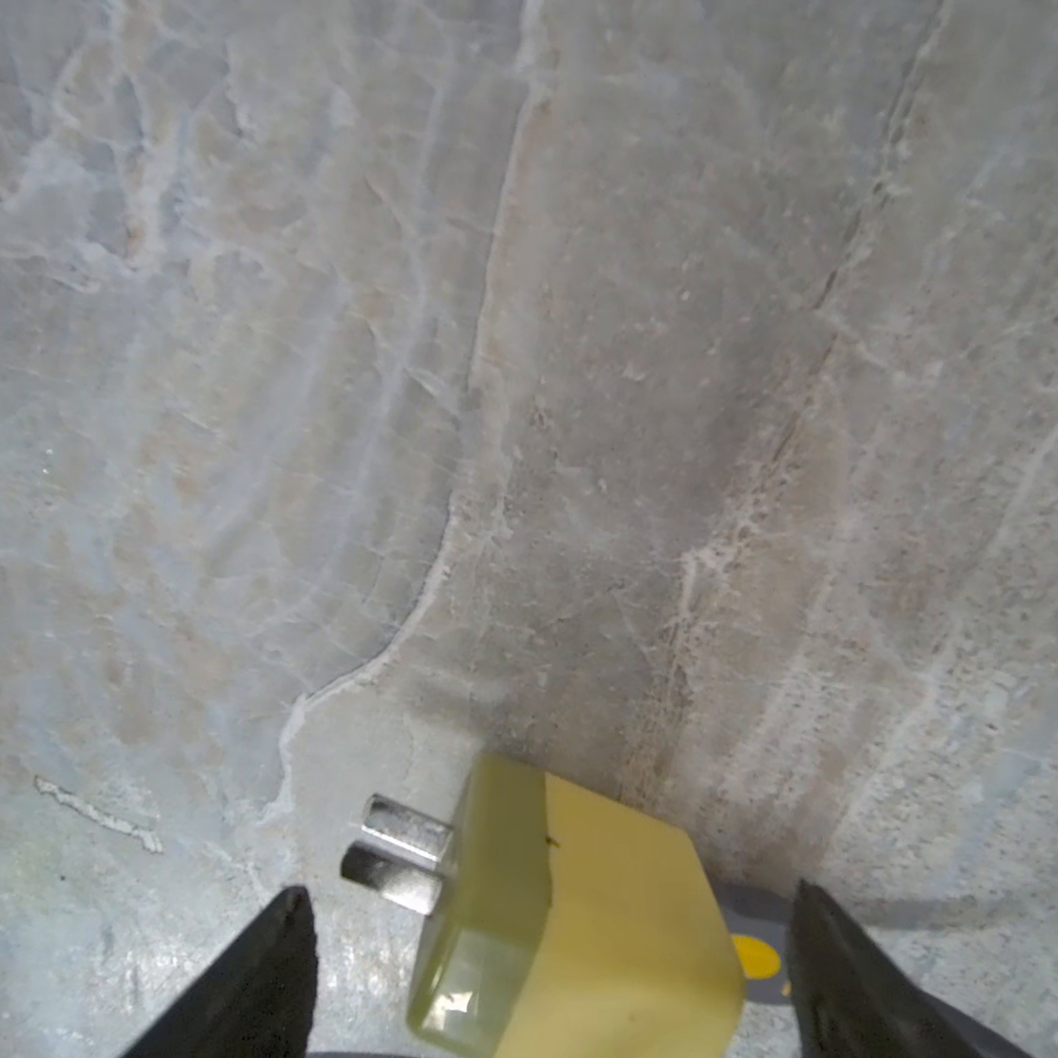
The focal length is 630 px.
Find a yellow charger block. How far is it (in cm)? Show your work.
Location: (578, 981)
Edges: (442, 894), (744, 997)
Apparent size = √((744 − 442)² + (997 − 894)²) = 319 px
True size ≈ 4.7 cm
Depth = focal length × true size ÷ apparent size = 630 × 4.7 ÷ 319 = 9.3 cm
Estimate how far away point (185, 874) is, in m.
0.13
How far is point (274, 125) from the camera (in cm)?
11.3
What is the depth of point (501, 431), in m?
0.12
